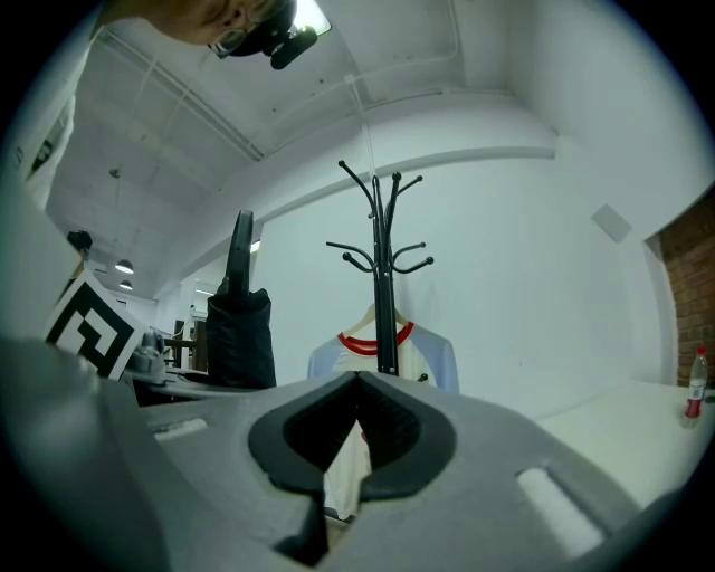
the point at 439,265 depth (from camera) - 73.2 cm
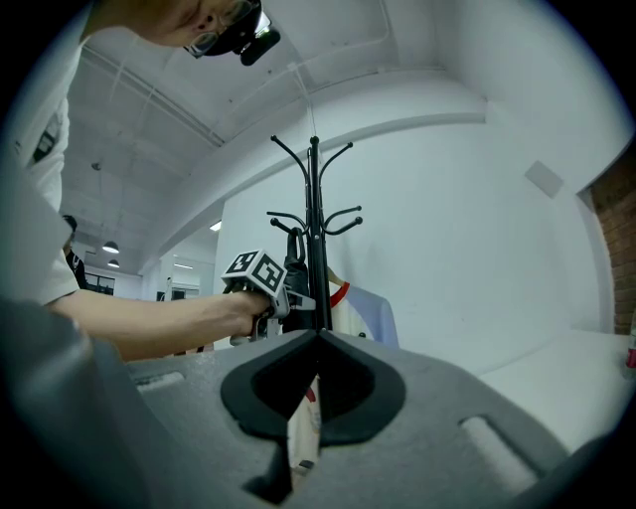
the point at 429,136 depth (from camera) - 68.4 cm
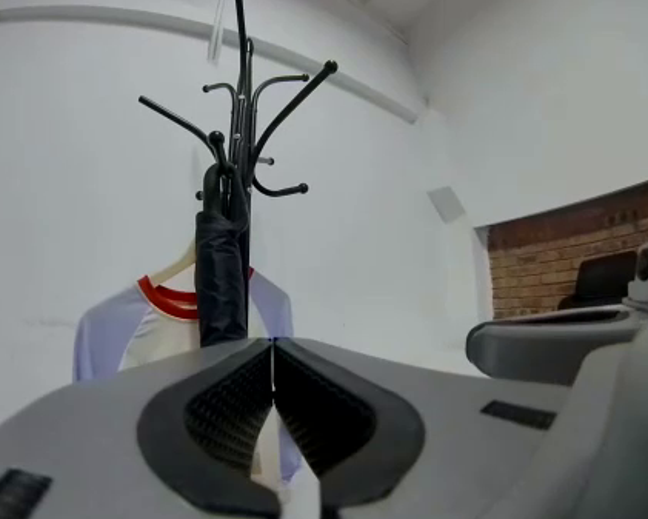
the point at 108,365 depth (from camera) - 23.3 cm
